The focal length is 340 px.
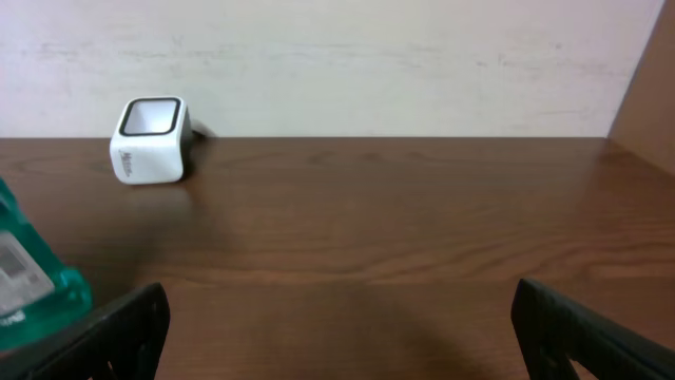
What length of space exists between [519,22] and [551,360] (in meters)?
0.582

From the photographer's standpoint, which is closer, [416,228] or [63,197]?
[416,228]

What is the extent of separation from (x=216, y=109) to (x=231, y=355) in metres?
0.431

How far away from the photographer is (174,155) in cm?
44.6

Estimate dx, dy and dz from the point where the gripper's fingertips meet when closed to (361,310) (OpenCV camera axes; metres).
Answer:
(0.023, 0.069, 0.195)

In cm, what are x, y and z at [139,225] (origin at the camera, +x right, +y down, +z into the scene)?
(-22.1, 4.2, 38.6)

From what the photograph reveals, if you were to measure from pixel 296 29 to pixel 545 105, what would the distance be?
444 millimetres

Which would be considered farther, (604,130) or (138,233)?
(604,130)

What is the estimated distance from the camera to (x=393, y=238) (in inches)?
14.68

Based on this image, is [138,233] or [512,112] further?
[512,112]

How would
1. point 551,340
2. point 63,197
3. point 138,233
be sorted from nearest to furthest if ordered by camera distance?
point 551,340 → point 138,233 → point 63,197

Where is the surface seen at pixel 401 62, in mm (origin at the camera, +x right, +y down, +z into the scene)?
(107, -202, 548)

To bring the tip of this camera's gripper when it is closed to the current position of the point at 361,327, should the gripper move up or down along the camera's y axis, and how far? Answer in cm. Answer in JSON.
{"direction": "down", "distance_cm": 7.8}

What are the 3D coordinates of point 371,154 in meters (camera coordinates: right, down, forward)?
(0.060, -0.054, 0.549)

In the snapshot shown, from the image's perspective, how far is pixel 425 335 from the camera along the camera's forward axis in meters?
0.270

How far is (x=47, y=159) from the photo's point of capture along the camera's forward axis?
0.520m

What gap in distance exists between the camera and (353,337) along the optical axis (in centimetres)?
26.8

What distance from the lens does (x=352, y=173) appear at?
49.7cm

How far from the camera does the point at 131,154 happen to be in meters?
0.436

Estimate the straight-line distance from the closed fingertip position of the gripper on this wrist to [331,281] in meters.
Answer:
0.230

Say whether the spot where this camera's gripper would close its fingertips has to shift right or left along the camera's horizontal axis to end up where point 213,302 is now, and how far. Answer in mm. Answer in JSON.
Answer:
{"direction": "left", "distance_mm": 105}

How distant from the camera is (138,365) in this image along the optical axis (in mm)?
82

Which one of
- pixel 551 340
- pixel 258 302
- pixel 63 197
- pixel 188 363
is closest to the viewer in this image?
pixel 551 340

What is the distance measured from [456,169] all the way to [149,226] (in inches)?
16.43

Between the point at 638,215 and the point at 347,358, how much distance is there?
41.1 cm

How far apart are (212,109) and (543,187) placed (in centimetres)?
52.3

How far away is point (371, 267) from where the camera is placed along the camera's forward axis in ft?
1.096
